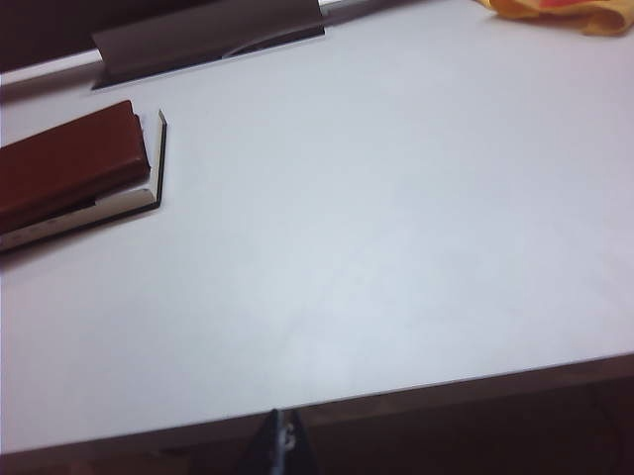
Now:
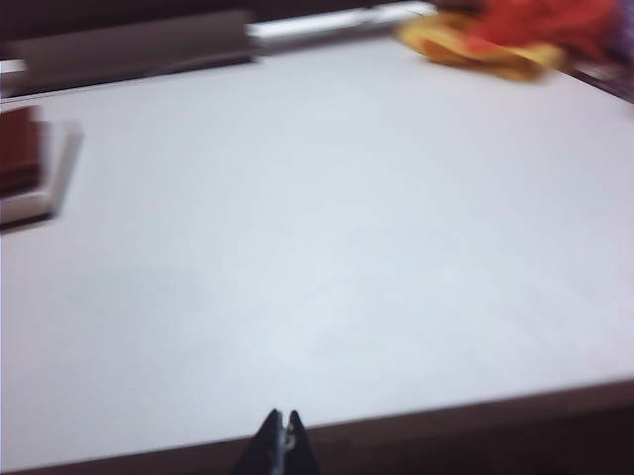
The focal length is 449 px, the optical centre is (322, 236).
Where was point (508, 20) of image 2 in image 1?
out of view
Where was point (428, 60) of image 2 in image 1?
[495, 14]
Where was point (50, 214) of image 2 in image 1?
[157, 202]
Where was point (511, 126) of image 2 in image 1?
[589, 84]
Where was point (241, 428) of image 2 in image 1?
[353, 390]
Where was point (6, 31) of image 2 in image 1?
[80, 24]
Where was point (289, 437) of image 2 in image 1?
on the gripper
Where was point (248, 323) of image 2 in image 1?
[346, 298]
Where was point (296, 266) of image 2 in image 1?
[383, 244]
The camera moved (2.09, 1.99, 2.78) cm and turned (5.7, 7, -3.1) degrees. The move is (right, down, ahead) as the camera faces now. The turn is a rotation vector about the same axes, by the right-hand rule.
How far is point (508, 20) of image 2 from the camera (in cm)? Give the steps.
Match in image 1: out of view, so can't triangulate
Depth ≈ 54.8 cm
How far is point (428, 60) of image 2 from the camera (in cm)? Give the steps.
Match in image 1: (495, 14)
Lens distortion: small
Corrected for the turn = (495, 14) rotated by (-5.7, -7, 3.1) degrees = (438, 82)
Shift in y = 82 - 60 = 22 px
Pixels from centre = 82 - 236 = -154 px
Depth = (focal length × move down - pixels from centre × move ahead) / shift = (449 × 1.99 - (-154) × 2.78) / 22 = (893.51 - (-428.12)) / 22 = 1321.63 / 22 = 60.1 cm
